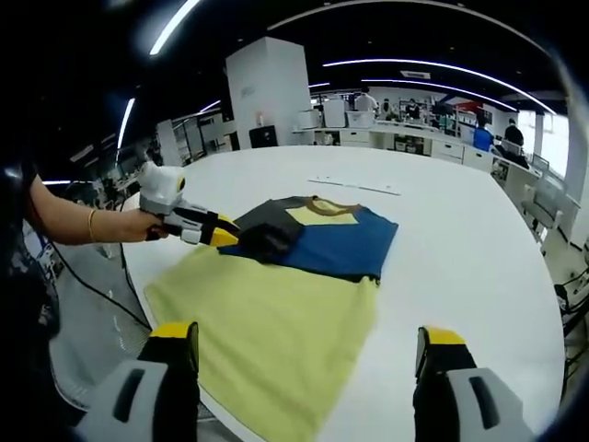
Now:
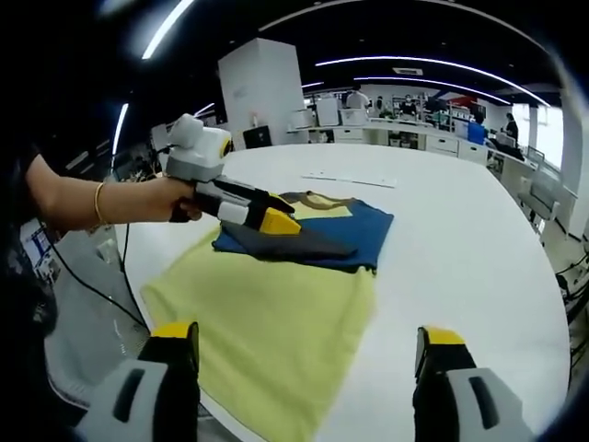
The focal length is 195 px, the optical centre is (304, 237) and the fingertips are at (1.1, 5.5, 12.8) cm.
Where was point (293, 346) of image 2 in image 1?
[295, 352]
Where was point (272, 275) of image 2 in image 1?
[276, 281]
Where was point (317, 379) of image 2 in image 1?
[319, 384]
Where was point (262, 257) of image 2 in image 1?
[267, 262]
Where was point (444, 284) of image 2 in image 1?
[445, 295]
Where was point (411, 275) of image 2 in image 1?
[414, 286]
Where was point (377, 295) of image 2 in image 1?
[380, 305]
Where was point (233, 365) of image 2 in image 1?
[235, 367]
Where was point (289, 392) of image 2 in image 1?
[290, 394]
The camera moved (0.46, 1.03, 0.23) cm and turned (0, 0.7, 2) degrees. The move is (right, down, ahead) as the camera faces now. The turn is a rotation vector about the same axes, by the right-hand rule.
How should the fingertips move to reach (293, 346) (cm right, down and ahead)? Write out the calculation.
In image 1: (295, 352)
Lens distortion: too large to triangulate
Estimated depth ≈ 18.4 cm
Right of the camera ≈ -1.2 cm
Down from the camera ≈ 11.6 cm
From the fingertips = (right, down, depth) - fingertips = (-1.2, 11.6, 18.4) - (1.1, 5.5, 12.8) = (-2.3, 6.1, 5.6) cm
Would the fingertips close on that exact spot? no
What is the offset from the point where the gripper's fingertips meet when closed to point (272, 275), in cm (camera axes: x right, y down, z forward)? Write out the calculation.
In image 1: (276, 281)
Lens distortion: small
With the camera's turn undone = (276, 281) rotated by (0, -0.7, -2) degrees = (275, 282)
Disparity in y = 282 - 275 = 7 px, too small to triangulate
Estimated depth ≈ 27.5 cm
Right of the camera ≈ -4.5 cm
Down from the camera ≈ 5.6 cm
From the fingertips = (right, down, depth) - fingertips = (-4.5, 5.6, 27.5) - (1.1, 5.5, 12.8) = (-5.6, 0.1, 14.7) cm
Would the fingertips close on that exact spot? no
